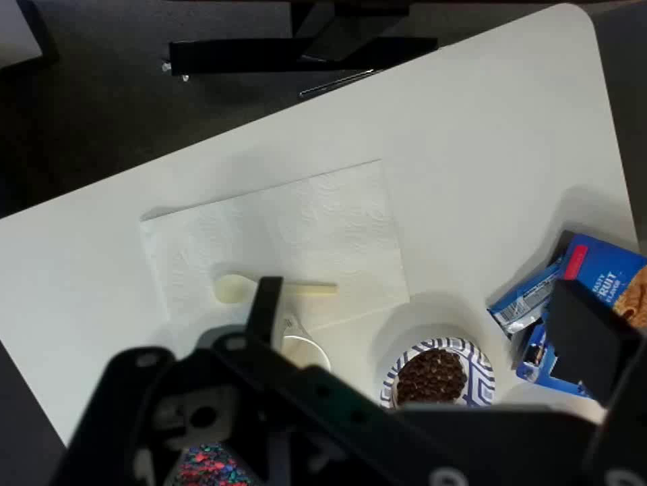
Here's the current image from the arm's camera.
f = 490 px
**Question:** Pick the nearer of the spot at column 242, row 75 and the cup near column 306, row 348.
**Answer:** the cup near column 306, row 348

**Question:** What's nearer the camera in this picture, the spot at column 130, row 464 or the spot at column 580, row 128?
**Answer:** the spot at column 130, row 464

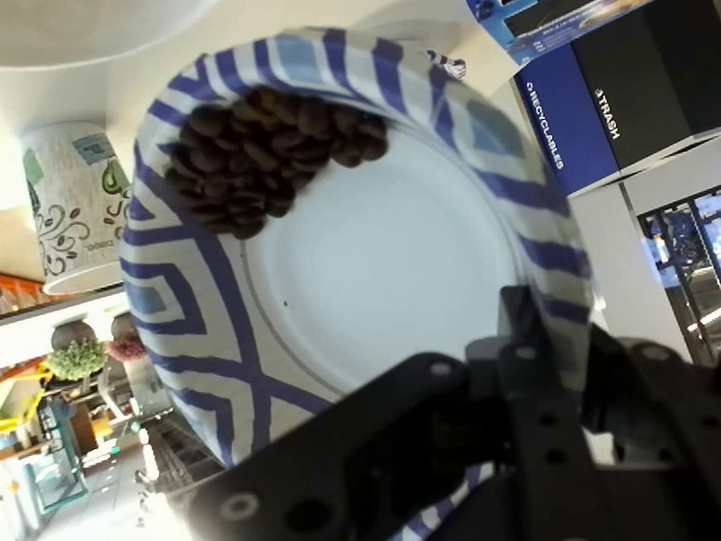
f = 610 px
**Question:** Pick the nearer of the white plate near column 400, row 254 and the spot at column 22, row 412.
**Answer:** the white plate near column 400, row 254

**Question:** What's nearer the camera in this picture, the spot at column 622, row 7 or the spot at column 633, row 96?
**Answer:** the spot at column 622, row 7

